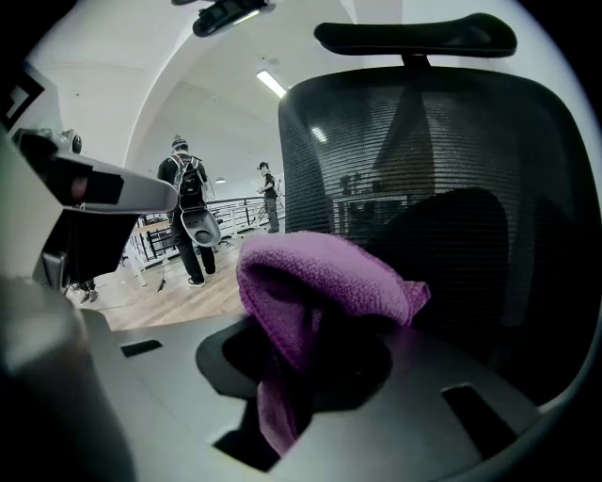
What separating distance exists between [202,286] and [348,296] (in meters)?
1.76

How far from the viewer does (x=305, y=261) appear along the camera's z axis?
76 millimetres

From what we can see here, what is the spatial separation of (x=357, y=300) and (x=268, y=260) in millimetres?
53

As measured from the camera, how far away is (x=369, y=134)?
0.11m

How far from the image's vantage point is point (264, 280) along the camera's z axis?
0.08 m

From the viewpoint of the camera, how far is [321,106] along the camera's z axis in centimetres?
13.6

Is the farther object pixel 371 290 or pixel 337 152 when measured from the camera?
pixel 337 152

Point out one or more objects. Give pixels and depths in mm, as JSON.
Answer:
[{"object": "purple knitted cloth", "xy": [324, 279], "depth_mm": 73}]

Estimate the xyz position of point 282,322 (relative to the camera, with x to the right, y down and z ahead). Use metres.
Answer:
(-0.010, 0.051, 0.080)

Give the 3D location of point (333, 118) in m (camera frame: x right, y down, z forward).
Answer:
(0.038, -0.133, 0.128)

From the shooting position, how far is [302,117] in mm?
145

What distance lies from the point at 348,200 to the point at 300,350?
0.12 meters

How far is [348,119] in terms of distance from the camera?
4.71 inches

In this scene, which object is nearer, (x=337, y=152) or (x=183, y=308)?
(x=337, y=152)

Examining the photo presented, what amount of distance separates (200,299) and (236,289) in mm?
361

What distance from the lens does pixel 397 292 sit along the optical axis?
0.234 feet

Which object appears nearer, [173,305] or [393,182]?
[393,182]

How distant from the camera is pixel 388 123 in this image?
0.10m
